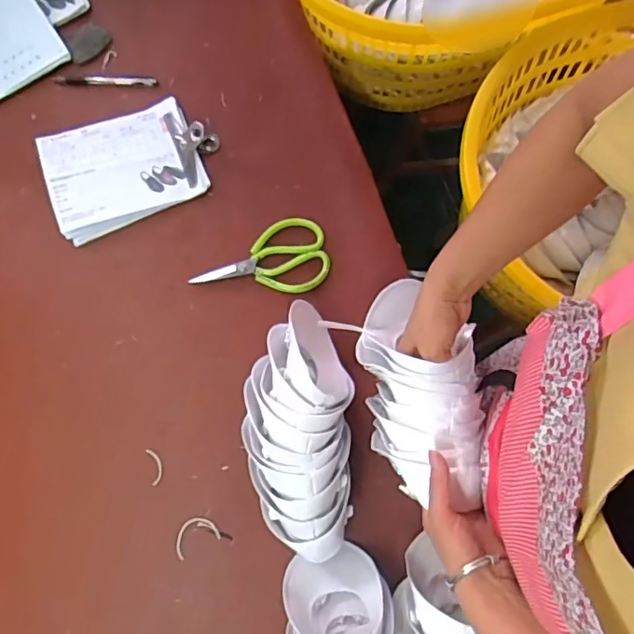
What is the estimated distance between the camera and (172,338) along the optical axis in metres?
0.744

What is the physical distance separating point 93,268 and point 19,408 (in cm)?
21.6

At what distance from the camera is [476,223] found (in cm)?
52.6

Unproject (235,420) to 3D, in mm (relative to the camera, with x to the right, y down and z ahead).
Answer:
(-108, 138, 726)

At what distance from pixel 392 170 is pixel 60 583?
1.042m

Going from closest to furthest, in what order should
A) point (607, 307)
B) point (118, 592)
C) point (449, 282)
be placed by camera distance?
point (607, 307) < point (449, 282) < point (118, 592)

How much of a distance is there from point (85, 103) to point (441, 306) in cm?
61.1

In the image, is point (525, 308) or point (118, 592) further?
point (525, 308)

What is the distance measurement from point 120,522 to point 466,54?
0.815 metres

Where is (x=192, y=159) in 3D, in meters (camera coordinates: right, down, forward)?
(-0.175, -0.221, 0.771)

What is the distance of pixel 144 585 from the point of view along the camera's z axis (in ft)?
2.287

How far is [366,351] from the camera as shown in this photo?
62.5 cm

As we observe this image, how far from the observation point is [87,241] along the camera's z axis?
77.1cm

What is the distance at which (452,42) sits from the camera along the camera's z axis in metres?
0.734

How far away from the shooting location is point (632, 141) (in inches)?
9.80

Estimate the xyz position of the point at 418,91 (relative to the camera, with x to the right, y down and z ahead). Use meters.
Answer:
(0.171, -0.381, 0.926)

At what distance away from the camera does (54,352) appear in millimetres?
757

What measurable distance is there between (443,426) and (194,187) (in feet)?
1.552

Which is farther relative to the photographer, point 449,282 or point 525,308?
point 525,308

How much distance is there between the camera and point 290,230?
757mm

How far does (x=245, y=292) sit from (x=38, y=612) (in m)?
0.485

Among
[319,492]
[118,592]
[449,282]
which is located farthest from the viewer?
[118,592]

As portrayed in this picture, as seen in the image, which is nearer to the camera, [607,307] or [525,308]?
[607,307]
